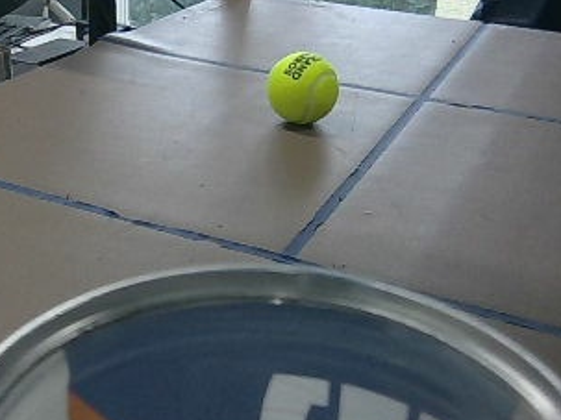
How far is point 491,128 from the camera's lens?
848 mm

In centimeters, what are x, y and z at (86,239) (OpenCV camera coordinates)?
(-13.3, 2.1, 58.2)

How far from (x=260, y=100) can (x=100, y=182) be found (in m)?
0.257

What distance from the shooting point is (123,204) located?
635 millimetres

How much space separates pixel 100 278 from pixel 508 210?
12.71 inches

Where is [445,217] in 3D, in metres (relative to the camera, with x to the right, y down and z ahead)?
(0.121, 0.005, 0.658)

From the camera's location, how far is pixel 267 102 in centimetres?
87.5

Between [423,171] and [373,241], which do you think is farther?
[423,171]

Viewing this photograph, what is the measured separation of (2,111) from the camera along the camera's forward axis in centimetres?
79.9

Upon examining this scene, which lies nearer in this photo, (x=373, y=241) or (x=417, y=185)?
(x=373, y=241)

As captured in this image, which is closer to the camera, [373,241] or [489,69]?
[373,241]

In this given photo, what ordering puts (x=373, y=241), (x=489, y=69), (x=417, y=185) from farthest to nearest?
(x=489, y=69) > (x=417, y=185) > (x=373, y=241)

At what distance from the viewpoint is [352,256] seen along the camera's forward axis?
59.1cm

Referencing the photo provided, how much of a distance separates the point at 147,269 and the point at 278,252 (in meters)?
0.092

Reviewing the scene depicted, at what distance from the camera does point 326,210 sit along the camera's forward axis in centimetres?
65.6

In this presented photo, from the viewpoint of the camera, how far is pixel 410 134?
0.817 m

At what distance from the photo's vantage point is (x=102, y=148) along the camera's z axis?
730mm

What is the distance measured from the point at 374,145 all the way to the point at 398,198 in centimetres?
11.4

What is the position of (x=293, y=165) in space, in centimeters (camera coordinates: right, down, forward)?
(1.1, -3.8, 73.1)

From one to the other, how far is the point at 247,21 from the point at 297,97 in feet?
1.473

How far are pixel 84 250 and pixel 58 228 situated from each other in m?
0.037

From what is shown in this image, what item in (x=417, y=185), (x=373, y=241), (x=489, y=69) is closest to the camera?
(x=373, y=241)

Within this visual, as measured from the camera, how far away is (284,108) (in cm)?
79.6
